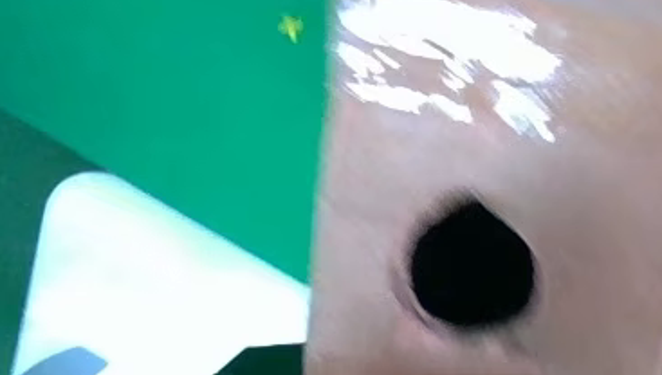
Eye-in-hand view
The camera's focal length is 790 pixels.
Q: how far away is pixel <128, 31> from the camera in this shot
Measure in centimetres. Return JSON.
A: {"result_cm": 41}
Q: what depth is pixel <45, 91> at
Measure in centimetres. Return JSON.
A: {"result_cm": 44}
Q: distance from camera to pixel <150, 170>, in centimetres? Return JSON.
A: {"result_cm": 44}
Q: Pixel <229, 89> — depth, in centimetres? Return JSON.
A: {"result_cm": 40}
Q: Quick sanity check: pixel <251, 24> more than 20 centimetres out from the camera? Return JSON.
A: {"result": true}
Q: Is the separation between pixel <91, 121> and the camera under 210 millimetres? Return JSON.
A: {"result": false}
